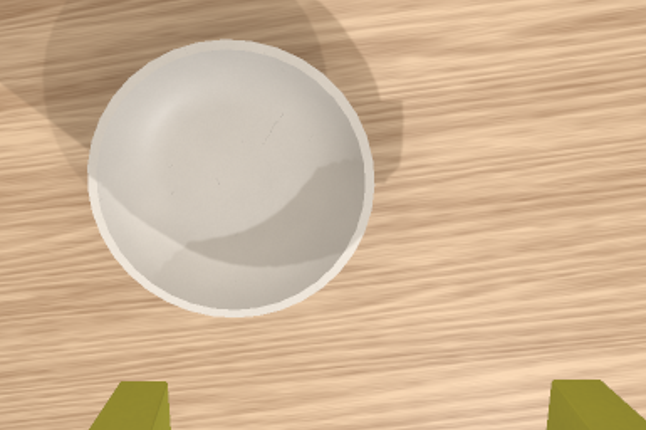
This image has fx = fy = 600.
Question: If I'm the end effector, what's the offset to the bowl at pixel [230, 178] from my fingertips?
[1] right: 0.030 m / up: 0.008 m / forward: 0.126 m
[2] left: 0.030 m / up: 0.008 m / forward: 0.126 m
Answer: 2

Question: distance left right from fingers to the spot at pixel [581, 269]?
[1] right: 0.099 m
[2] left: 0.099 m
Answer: 1

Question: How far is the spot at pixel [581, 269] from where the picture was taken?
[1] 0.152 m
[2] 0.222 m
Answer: 2

